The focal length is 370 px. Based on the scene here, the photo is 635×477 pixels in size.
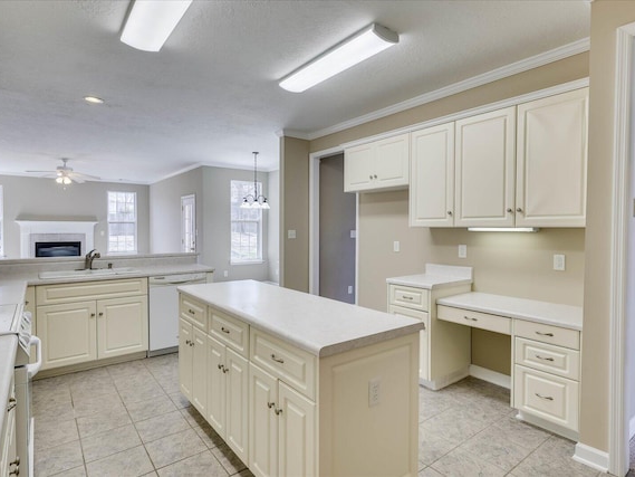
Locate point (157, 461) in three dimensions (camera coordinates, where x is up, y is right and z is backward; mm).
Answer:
(-1290, -921, -2130)

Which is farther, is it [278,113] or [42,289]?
[278,113]

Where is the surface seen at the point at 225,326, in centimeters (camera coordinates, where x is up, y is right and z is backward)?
(-50, -51, -207)

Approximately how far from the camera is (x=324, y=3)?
209cm

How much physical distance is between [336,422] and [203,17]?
234cm

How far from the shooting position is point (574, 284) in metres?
2.60

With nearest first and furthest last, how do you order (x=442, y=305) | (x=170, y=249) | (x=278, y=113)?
(x=442, y=305) → (x=278, y=113) → (x=170, y=249)

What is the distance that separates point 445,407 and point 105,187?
9886 mm

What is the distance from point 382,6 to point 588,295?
202 cm

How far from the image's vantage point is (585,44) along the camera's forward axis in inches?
96.4

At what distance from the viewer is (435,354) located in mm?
2982

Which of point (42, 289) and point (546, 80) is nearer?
point (546, 80)

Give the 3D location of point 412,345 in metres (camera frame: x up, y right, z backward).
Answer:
(-0.50, 0.44, -1.70)

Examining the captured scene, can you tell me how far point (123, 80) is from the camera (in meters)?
3.21

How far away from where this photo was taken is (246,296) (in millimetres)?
2327

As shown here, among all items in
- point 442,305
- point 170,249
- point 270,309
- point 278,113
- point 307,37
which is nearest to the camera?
point 270,309

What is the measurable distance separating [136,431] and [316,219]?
3.16 m

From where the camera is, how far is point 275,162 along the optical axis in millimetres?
7348

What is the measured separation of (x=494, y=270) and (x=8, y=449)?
316 cm

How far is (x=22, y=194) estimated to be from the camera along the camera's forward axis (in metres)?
8.62

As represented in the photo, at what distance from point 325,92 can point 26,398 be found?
309 cm

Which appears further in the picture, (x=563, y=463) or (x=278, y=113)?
(x=278, y=113)

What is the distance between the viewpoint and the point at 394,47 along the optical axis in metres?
2.60
